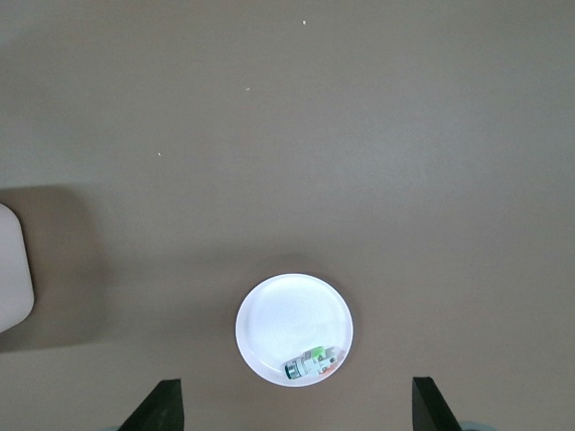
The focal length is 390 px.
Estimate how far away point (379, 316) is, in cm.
62.3
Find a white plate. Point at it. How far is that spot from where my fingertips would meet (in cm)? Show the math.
Where the fingertips would meet: at (298, 385), depth ≈ 16.4 cm
White plate: at (293, 312), depth ≈ 61.4 cm
Forward = object depth - fingertip depth = 61.4 - 16.4 = 45.0 cm
Right of the fingertips ≈ -3.7 cm
Down from the fingertips ≈ 4.9 cm
Straight-line distance = √(forward² + right² + down²) = √(45.0² + (-3.7)² + 4.9²) = 45.4 cm
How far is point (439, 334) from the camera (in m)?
0.628
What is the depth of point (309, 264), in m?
0.613
